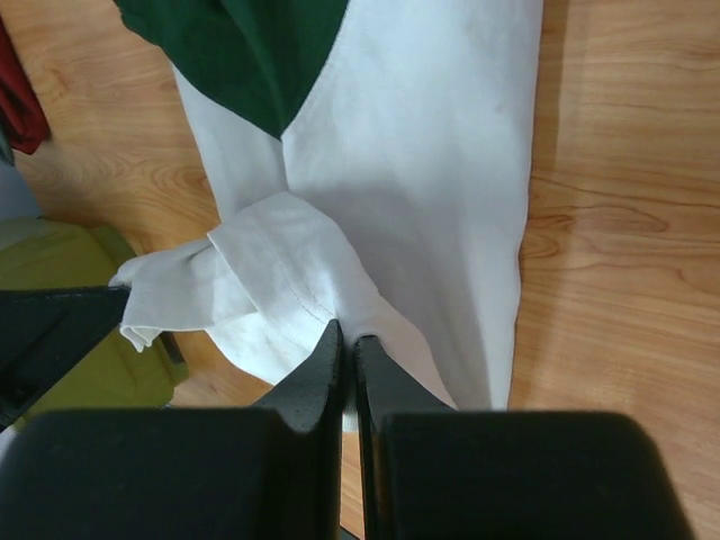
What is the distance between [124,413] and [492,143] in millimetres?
146

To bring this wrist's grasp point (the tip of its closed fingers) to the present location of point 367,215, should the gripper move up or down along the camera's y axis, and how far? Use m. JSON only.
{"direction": "up", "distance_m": 0.045}

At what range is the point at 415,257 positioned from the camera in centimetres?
19.8

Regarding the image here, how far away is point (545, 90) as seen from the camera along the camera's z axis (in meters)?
0.15

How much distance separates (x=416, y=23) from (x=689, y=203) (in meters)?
0.11

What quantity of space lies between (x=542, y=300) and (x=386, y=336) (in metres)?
0.09

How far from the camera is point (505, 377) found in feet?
0.69

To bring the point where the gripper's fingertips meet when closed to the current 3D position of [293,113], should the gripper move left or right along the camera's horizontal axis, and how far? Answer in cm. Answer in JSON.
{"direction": "left", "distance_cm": 2.7}

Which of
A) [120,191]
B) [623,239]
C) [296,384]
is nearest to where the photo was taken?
[296,384]

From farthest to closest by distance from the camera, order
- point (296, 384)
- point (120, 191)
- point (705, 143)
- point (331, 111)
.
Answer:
point (120, 191)
point (331, 111)
point (705, 143)
point (296, 384)

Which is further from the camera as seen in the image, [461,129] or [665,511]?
[461,129]

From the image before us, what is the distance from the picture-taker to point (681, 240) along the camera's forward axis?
0.15 metres

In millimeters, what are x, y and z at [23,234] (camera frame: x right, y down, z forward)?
(-359, -36, 466)

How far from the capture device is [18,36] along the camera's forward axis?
407mm

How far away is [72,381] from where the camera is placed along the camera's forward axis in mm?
427

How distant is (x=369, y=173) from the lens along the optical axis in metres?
0.19

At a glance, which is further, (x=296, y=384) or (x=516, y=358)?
(x=516, y=358)

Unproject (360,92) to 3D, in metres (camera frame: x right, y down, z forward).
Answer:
(0.002, -0.072, 0.177)

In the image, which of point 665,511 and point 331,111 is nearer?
point 665,511

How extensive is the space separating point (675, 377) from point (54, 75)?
0.52m

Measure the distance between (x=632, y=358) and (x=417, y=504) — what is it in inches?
7.25

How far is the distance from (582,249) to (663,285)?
0.098 feet

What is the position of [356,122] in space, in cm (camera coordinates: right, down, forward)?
(0.0, -6.2, 18.6)

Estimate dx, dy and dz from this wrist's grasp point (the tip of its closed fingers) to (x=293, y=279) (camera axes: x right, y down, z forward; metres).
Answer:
(-0.024, -0.016, 0.024)

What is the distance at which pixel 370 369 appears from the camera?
0.10m

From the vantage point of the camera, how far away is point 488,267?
18.2 centimetres

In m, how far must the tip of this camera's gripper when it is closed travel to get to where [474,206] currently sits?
0.07
